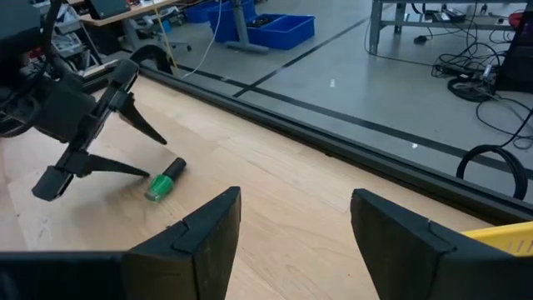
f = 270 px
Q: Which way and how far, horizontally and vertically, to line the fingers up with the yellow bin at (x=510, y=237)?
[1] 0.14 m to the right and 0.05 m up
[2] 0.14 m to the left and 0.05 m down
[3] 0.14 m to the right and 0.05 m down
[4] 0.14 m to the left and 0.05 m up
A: [3]
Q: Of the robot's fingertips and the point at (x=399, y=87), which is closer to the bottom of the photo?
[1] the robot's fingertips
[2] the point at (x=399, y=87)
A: [1]
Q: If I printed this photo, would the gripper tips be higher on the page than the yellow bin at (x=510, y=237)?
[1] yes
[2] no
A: [1]
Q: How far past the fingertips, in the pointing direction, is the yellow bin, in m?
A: 0.04 m
